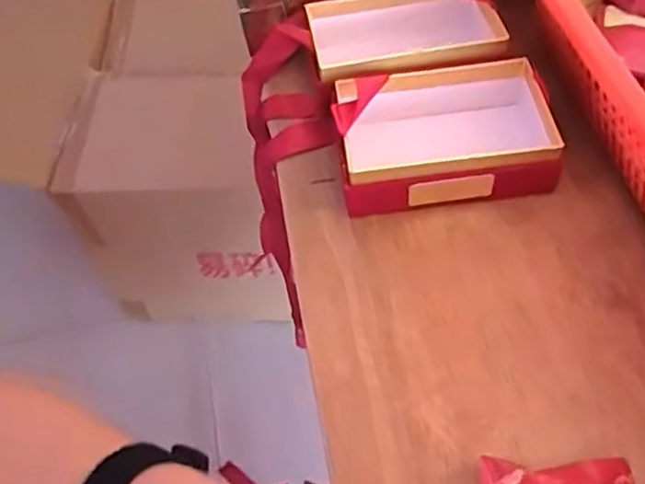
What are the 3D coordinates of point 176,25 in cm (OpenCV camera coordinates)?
(-29.3, -43.4, 137.9)

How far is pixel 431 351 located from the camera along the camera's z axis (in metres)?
0.406

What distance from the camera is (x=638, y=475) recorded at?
35.8 centimetres

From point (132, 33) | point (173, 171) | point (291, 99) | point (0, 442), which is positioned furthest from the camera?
point (132, 33)

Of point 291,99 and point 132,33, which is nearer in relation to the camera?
point 291,99

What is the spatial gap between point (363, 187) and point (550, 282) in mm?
130

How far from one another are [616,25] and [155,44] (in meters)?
1.146

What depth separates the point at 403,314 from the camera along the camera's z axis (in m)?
0.421

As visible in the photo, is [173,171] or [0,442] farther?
[173,171]

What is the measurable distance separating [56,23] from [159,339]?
0.683 meters

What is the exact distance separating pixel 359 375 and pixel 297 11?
0.980 ft

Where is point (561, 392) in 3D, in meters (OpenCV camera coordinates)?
(0.134, 0.084, 0.385)

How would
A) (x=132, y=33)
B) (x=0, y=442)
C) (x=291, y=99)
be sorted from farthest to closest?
(x=132, y=33)
(x=291, y=99)
(x=0, y=442)

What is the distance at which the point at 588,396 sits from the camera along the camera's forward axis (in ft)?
1.254

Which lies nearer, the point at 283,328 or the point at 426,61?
the point at 426,61

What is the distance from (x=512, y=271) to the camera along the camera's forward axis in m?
0.430

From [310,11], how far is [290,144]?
0.109 metres

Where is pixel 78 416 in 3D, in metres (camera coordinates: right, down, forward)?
(-0.118, 0.084, 0.332)

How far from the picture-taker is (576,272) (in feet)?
1.398

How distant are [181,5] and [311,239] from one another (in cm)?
102.7

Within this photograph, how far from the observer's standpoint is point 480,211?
0.465 metres

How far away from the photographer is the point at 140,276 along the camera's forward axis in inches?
46.27

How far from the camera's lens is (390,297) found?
42.9 cm
